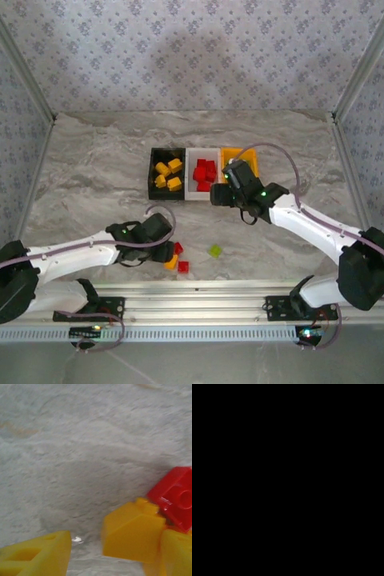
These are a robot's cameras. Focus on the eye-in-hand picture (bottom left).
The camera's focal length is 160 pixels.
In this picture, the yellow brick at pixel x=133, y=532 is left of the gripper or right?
right
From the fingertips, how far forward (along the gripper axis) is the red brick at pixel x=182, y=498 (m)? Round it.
0.02
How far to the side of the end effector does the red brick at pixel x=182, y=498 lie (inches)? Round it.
right: 2
